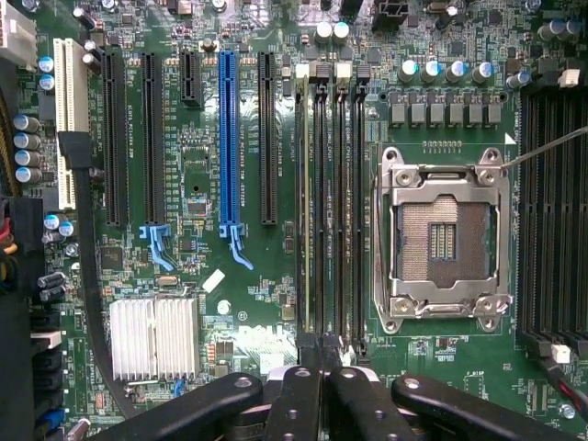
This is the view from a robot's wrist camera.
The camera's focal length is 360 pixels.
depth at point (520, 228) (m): 0.201
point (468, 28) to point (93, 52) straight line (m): 0.201
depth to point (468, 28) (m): 0.197
